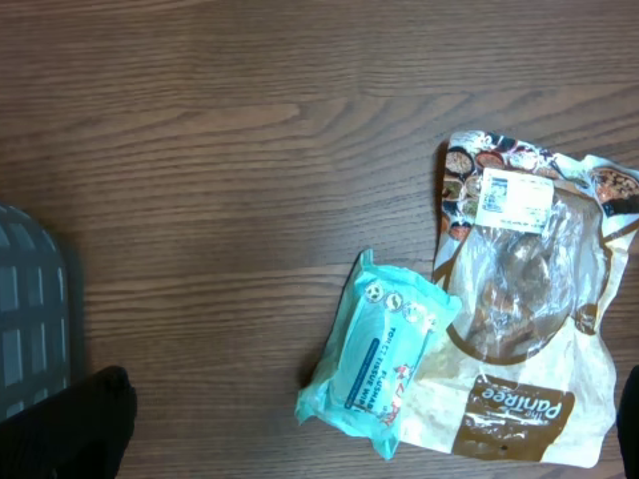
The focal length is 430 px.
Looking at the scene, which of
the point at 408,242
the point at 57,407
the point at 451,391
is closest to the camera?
the point at 57,407

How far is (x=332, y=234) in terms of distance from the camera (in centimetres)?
32.0

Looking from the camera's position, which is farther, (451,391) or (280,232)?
(280,232)

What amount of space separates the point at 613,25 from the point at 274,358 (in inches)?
14.41

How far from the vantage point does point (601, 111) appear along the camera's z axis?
0.319 m

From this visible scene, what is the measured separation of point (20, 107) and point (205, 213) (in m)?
0.159

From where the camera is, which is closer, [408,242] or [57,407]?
[57,407]

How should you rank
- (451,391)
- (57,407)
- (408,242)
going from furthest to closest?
1. (408,242)
2. (451,391)
3. (57,407)

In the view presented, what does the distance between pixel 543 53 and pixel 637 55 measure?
0.246 ft

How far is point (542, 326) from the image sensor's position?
0.929 feet

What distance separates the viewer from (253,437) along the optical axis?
31.4cm

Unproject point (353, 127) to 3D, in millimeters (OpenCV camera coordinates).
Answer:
(26, -84, 324)

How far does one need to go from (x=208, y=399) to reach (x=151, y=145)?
19.1 centimetres

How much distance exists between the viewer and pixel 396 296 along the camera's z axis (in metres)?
0.294

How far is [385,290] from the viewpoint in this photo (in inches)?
11.59

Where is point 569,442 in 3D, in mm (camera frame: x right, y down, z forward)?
(177, 144, 293)

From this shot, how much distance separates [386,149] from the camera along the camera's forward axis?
322 millimetres

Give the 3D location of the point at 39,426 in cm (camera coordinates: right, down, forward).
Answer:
(-4.2, 2.8, 6.8)

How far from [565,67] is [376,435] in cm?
30.8

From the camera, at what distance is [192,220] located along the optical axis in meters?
0.325

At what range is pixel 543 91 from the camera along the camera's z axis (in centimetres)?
32.1

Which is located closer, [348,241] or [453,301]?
[453,301]

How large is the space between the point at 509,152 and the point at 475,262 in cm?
8.0
